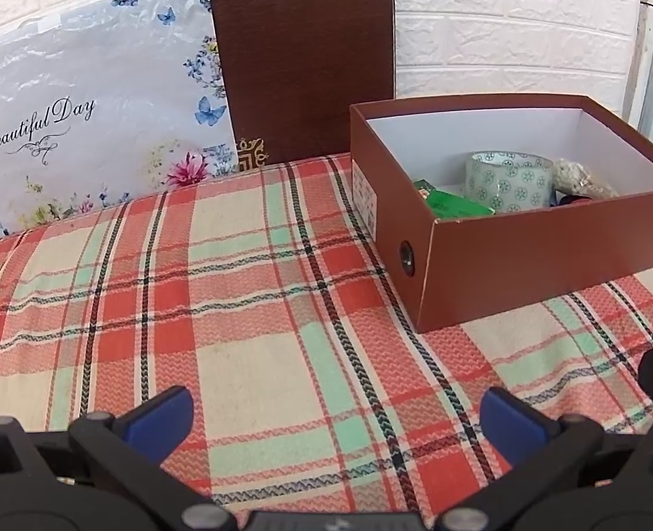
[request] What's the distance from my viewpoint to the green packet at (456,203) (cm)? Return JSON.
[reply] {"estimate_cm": 35.2}
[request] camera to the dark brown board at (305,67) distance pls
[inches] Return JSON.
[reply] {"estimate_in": 18.2}
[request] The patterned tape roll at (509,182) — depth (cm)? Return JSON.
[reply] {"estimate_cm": 35.0}
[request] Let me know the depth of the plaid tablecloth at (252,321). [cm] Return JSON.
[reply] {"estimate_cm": 32.1}
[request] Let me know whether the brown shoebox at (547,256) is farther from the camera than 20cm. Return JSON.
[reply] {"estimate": true}
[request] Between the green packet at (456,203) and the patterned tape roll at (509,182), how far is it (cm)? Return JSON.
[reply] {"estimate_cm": 5.3}
